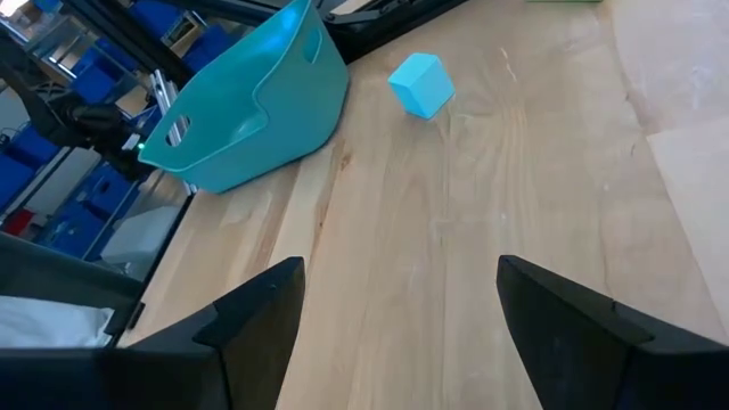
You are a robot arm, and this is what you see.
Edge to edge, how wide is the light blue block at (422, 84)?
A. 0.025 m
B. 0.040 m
B. 0.040 m
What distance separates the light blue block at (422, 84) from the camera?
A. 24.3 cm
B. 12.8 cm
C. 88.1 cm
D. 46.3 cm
A. 24.3 cm
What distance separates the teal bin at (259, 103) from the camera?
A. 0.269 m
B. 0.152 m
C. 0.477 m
A. 0.269 m
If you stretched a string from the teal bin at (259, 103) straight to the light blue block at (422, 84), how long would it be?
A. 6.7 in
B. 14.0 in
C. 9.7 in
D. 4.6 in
D. 4.6 in
